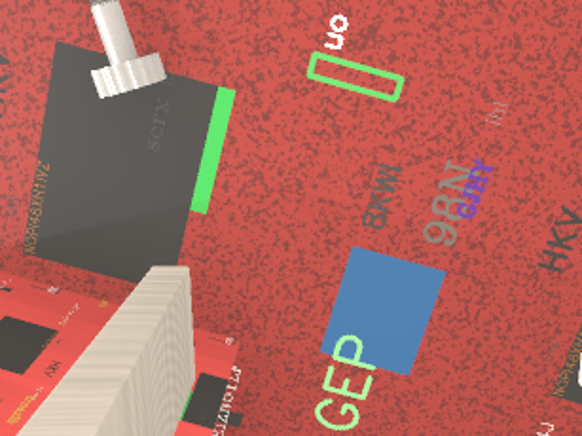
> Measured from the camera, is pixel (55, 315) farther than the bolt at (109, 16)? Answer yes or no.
yes
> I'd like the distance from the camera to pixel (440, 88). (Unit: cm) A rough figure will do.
19 cm
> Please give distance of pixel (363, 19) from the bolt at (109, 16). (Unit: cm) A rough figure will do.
7 cm
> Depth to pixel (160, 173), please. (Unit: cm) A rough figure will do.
20 cm
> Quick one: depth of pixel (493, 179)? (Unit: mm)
197 mm
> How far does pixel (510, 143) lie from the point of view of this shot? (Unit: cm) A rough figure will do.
19 cm
